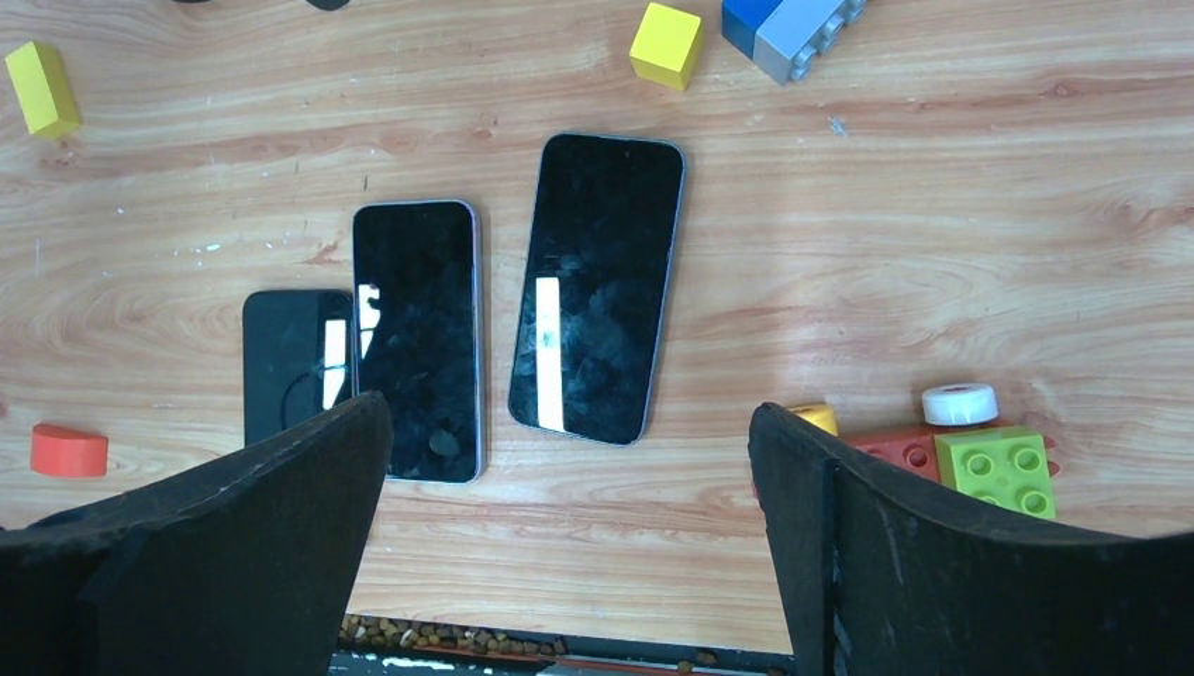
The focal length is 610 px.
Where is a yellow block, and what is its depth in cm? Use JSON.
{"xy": [665, 49], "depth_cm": 26.4}
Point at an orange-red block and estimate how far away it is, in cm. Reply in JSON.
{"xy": [68, 454], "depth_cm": 36.6}
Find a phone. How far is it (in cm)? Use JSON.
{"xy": [611, 179], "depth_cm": 28.9}
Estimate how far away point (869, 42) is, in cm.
26.9
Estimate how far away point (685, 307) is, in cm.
29.2
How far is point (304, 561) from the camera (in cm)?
10.7
